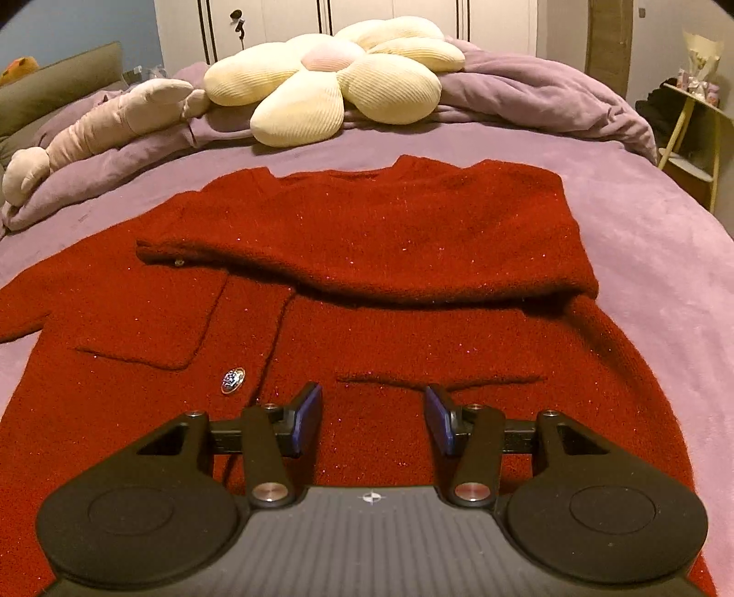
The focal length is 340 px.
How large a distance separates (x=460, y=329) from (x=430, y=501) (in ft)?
0.461

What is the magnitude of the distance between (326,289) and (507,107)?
1.737ft

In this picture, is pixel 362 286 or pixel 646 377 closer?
pixel 646 377

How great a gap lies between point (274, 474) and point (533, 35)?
228.7 centimetres

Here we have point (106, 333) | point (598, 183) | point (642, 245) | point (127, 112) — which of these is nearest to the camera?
point (106, 333)

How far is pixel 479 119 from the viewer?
0.547m

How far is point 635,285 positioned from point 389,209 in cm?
22.2

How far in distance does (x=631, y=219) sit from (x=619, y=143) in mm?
351

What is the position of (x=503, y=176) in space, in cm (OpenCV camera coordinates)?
(13.0, -13.3, 30.6)

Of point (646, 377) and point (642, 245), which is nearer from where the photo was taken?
point (646, 377)

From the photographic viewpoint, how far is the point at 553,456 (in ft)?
0.209

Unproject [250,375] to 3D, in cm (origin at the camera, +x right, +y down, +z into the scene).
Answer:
(-6.4, 3.4, 16.9)

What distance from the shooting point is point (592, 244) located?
261 mm

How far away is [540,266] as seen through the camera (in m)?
0.204

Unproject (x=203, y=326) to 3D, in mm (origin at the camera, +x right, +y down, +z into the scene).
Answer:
(-108, 11, 201)

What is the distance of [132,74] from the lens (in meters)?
1.371

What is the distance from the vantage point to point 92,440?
13.7cm

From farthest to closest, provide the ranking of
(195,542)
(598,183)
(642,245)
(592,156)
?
(592,156) → (598,183) → (642,245) → (195,542)

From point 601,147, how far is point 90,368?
0.757 m

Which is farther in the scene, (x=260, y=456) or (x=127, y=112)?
(x=127, y=112)

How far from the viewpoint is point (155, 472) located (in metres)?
0.054

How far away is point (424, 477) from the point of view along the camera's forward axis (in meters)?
0.129

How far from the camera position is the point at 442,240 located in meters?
0.249
